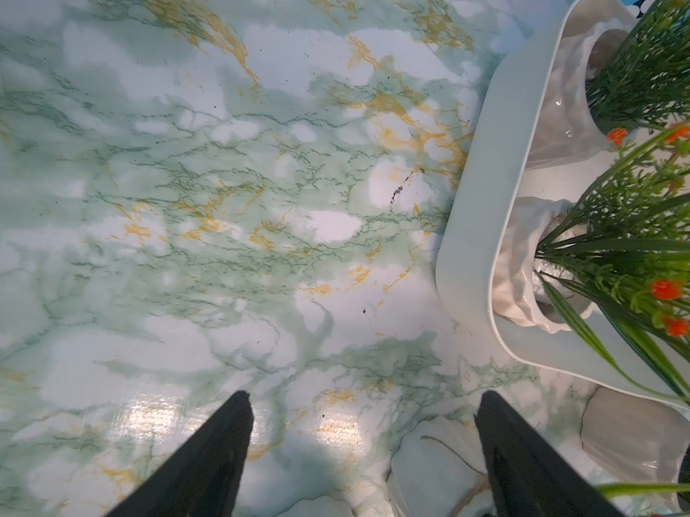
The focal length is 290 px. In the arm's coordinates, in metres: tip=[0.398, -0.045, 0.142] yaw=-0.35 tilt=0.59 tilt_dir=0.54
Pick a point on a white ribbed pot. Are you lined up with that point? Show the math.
White ribbed pot: pixel (537, 214)
Where the gripper would land: (291, 312)
Error right in the image ≈ 0.139 m
Error up in the image ≈ 0.065 m
Image right, in the arm's axes = (cos(yaw), sin(yaw)) = (cos(-0.35), sin(-0.35)) = (0.939, -0.343)
Image up, in the arm's axes = (-sin(yaw), cos(yaw)) = (0.343, 0.939)
Move = error right × image right + error up × image up = 0.139 × (0.939, -0.343) + 0.065 × (0.343, 0.939) = (0.153, 0.013) m
Goal = tip + move = (0.398, -0.045) + (0.153, 0.013) = (0.551, -0.032) m
Length of the move = √(0.153² + 0.013²) = 0.154 m
Lined up (within 0.02 m)? 0.154 ≥ 0.02, so no
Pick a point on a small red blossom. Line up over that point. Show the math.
Small red blossom: pixel (666, 289)
Where the gripper would land: (291, 312)
Error right in the image ≈ 0.133 m
Error up in the image ≈ 0.030 m
Image right, in the arm's axes = (cos(yaw), sin(yaw)) = (cos(-0.35), sin(-0.35)) = (0.939, -0.343)
Image up, in the arm's axes = (-sin(yaw), cos(yaw)) = (0.343, 0.939)
Move = error right × image right + error up × image up = 0.133 × (0.939, -0.343) + 0.030 × (0.343, 0.939) = (0.135, -0.017) m
Goal = tip + move = (0.398, -0.045) + (0.135, -0.017) = (0.533, -0.062) m
Length of the move = √(0.135² + (-0.017)²) = 0.136 m
Lined up before the move (within 0.02 m)? 0.136 ≥ 0.02, so no
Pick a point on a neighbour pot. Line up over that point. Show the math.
Neighbour pot: pixel (637, 435)
Where the gripper would land: (291, 312)
Error right in the image ≈ 0.341 m
Error up in the image ≈ -0.142 m
Image right, in the arm's axes = (cos(yaw), sin(yaw)) = (cos(-0.35), sin(-0.35)) = (0.939, -0.343)
Image up, in the arm's axes = (-sin(yaw), cos(yaw)) = (0.343, 0.939)
Move = error right × image right + error up × image up = 0.341 × (0.939, -0.343) + (-0.142) × (0.343, 0.939) = (0.271, -0.250) m
Goal = tip + move = (0.398, -0.045) + (0.271, -0.250) = (0.669, -0.295) m
Length of the move = √(0.271² + (-0.250)²) = 0.369 m
Lined up before the move (within 0.02 m)? 0.369 ≥ 0.02, so no
